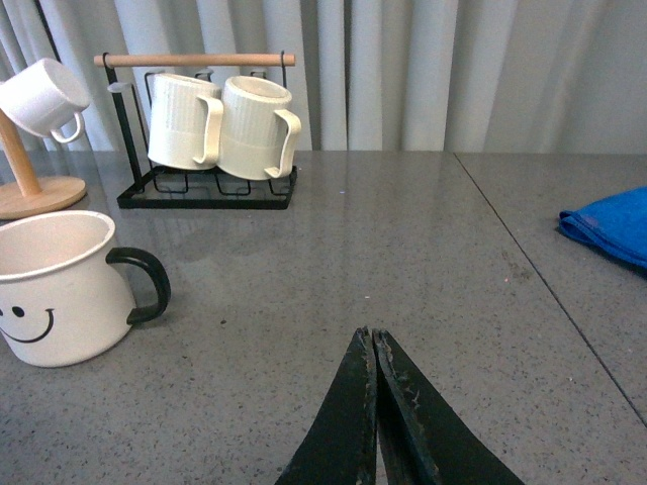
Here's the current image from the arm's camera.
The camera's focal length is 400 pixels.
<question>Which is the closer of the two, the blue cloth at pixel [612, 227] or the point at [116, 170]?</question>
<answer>The blue cloth at pixel [612, 227].</answer>
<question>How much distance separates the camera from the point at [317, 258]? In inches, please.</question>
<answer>16.1 inches.</answer>
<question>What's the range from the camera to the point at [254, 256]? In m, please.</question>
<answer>0.414 meters.</answer>
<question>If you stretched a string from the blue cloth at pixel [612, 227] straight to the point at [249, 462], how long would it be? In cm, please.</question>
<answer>41.3 centimeters.</answer>
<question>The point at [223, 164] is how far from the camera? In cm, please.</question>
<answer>46.3 centimeters.</answer>
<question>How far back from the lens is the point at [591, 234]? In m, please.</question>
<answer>0.416 meters.</answer>
